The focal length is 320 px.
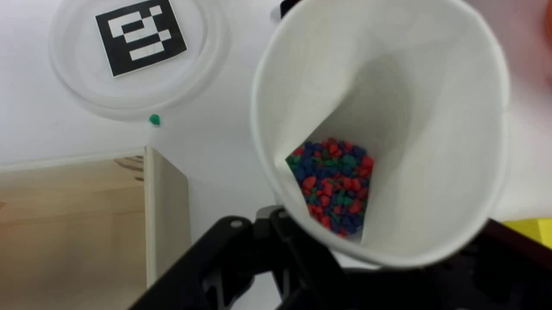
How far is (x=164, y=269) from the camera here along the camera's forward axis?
0.14m

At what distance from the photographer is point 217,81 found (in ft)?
0.72

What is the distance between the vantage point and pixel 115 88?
21.8 centimetres

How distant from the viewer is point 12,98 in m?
0.21

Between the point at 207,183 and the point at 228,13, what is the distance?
12.8cm

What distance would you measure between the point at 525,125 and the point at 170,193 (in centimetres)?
22.9

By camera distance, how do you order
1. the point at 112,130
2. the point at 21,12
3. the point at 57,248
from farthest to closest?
the point at 21,12 > the point at 112,130 > the point at 57,248

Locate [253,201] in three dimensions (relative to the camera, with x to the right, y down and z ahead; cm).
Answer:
(-1.6, 2.8, 19.7)

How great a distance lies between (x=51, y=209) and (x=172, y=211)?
0.299 ft

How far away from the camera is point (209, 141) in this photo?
20.8 centimetres

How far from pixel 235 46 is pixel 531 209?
0.725 ft

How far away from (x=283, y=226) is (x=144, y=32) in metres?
0.19

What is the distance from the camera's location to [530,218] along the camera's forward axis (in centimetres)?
18.7

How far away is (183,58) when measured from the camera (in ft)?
0.74

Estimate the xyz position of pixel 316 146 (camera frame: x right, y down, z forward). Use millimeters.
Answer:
(24, -7, 201)

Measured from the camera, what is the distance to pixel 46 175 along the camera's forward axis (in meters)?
0.16

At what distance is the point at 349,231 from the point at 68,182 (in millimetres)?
160

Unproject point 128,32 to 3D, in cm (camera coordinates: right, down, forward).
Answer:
(-10.9, -9.1, 23.0)

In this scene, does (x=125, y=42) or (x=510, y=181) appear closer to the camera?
(x=510, y=181)

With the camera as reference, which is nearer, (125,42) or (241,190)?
(241,190)

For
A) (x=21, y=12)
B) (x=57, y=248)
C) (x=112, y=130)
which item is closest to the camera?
(x=57, y=248)

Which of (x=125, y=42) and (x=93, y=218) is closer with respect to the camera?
(x=93, y=218)

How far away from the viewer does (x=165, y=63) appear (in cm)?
22.3
